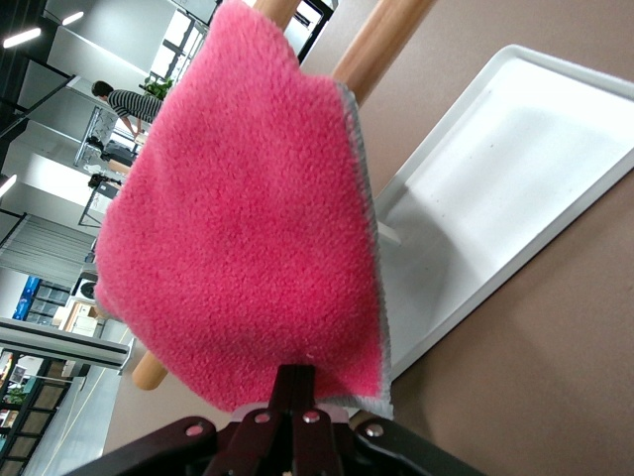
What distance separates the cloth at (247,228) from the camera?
0.144 meters
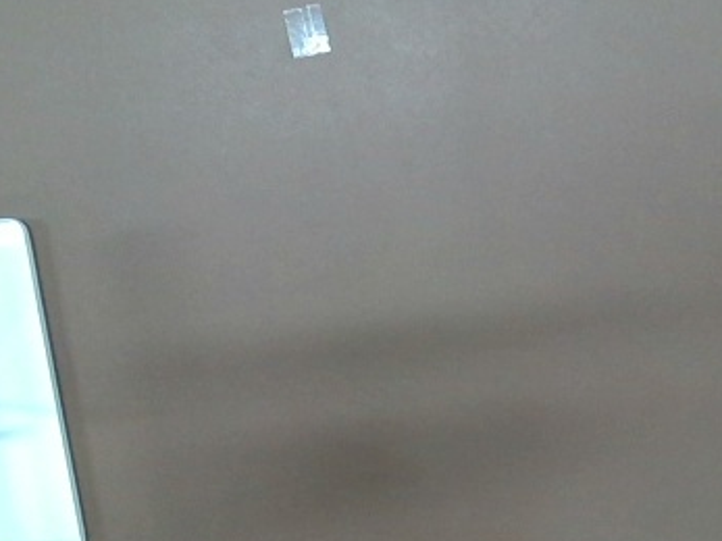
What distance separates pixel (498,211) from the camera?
0.538 meters
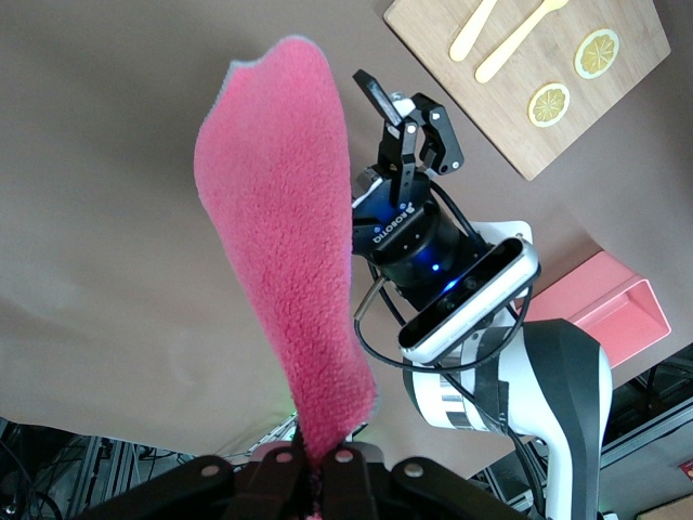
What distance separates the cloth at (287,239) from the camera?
0.140 meters
